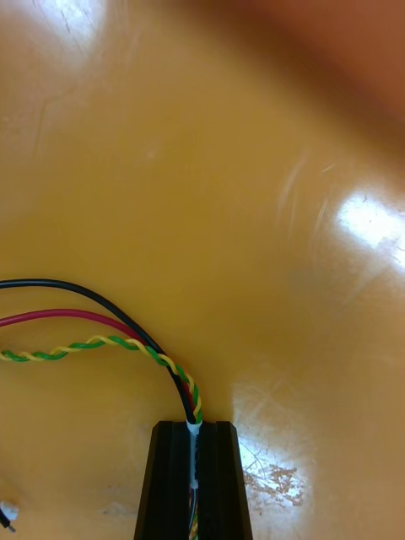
| depth of the spot at (120, 508) (centimetres) | 10.8 |
| the spot at (120, 508) / the spot at (250, 148) distance (centimetres) | 11.7 |
| sensor-to-spot at (202, 229) distance (centimetres) | 8.3 |
| estimated depth of the spot at (250, 148) (centimetres) | 7.8 |
| d(the spot at (213, 356), the spot at (202, 229)) (centimetres) | 3.6 |
| distance from camera to the spot at (251, 127) (centimetres) | 7.7 |
| Euclidean the spot at (251, 127)–the spot at (59, 186) (centimetres) | 4.8 |
